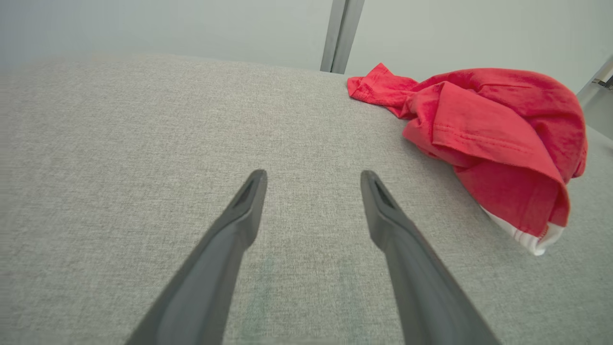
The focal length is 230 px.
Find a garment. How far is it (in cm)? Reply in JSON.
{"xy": [498, 138], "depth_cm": 17.3}
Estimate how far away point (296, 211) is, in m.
0.17
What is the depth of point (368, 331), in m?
0.13
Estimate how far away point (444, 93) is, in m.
0.22
